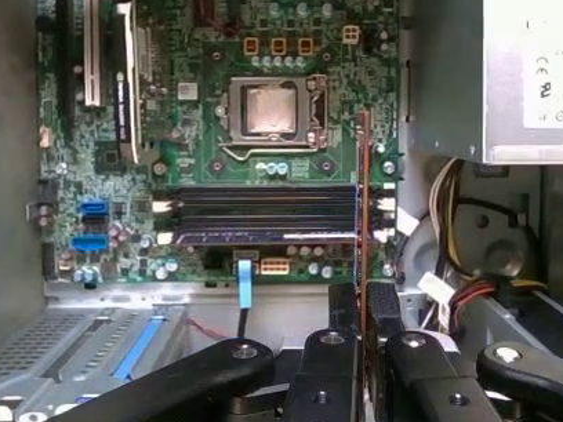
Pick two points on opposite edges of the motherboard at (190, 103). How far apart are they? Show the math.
Physical span ≈ 24.4 cm
Edge pixels: (40, 103), (398, 103)
Span in the image = 398 - 40 = 358 px
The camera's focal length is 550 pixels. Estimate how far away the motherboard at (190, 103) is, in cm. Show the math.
Distance from the camera = focal length × physical span / span in the image = 550 × 24.4 / 358 = 37.5 cm
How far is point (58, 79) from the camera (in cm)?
36.3
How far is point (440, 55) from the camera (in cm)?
30.7
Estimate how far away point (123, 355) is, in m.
0.305
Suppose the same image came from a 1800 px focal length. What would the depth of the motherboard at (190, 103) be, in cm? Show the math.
Distance from the camera = focal length × physical span / span in the image = 1800 × 24.4 / 358 = 122.7 cm
